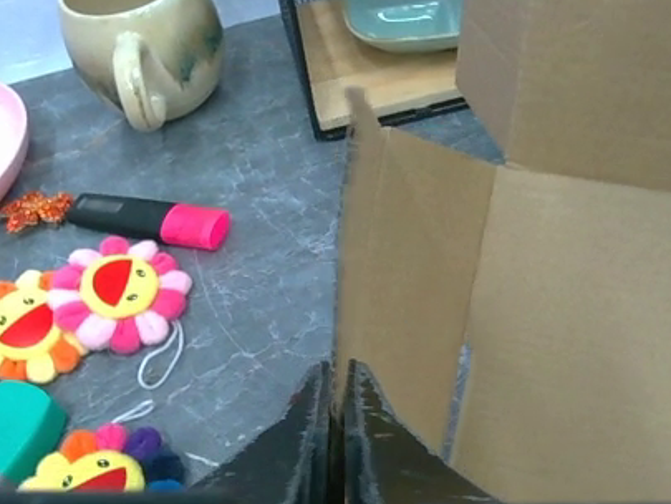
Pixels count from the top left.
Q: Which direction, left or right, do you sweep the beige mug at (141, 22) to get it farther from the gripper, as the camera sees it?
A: left
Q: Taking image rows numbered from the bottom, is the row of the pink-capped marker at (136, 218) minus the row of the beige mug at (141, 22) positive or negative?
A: negative
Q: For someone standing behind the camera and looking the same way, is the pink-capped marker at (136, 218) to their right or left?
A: left
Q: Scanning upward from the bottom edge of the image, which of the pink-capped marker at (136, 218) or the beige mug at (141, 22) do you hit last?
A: the beige mug
